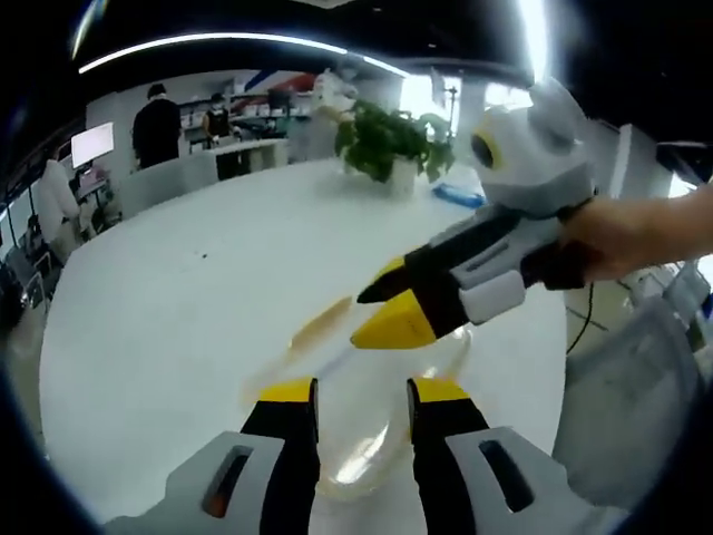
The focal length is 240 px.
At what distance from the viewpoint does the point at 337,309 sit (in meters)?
0.300

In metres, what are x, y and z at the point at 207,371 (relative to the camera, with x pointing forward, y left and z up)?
(0.202, 0.172, -0.114)

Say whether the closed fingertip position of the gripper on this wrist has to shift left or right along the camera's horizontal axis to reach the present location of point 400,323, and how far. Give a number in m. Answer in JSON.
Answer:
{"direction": "right", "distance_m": 0.022}

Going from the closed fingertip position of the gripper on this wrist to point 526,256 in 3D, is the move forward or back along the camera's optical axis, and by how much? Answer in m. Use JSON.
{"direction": "back", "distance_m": 0.026}

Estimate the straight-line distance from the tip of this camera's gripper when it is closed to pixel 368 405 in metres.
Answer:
0.107

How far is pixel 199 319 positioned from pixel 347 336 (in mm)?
203

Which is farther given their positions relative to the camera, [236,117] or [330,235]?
[236,117]

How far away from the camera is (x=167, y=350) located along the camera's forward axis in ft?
0.687

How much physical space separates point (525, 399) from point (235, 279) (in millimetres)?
429

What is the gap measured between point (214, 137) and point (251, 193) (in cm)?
256.1

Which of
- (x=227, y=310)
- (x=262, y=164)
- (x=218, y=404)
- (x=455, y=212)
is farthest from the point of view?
(x=262, y=164)

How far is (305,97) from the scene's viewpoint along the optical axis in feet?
9.975

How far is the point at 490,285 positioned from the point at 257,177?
1015 mm

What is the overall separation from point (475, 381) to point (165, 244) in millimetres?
650

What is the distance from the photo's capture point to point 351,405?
19.7 centimetres

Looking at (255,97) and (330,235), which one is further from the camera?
(255,97)

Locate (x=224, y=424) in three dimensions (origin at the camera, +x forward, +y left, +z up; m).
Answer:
(0.159, 0.131, -0.147)

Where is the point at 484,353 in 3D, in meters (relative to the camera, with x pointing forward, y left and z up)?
(0.246, -0.145, -0.102)

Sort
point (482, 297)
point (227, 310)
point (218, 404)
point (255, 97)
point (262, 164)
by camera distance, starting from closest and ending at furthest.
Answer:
point (482, 297), point (218, 404), point (227, 310), point (262, 164), point (255, 97)

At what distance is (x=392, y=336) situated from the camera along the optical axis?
123 mm

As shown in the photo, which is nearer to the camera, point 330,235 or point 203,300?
point 203,300

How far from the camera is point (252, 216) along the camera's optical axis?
53.3 cm

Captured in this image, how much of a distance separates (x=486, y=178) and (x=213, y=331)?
0.322m

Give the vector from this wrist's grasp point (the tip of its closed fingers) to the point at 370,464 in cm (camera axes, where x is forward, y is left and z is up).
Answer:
(2.4, -0.8, -11.3)

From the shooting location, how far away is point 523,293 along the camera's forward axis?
0.321ft

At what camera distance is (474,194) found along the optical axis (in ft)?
2.380

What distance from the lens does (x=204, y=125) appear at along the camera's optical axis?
205.8 centimetres
